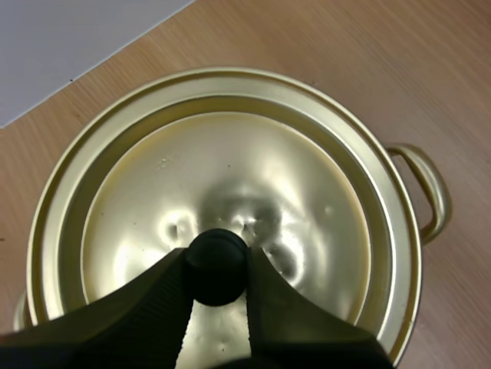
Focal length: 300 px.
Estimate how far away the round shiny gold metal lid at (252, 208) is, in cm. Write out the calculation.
Physical size ≈ 16.6 cm
Edges: (47, 186), (415, 226)
Size in the image = √((415 − 47)² + (226 − 186)²) = 370 px
Distance = focal length × physical size ÷ size in the image = 300 × 16.6 ÷ 370 = 13.5 cm
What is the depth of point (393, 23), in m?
0.256
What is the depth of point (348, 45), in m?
0.255
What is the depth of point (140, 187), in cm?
14.6
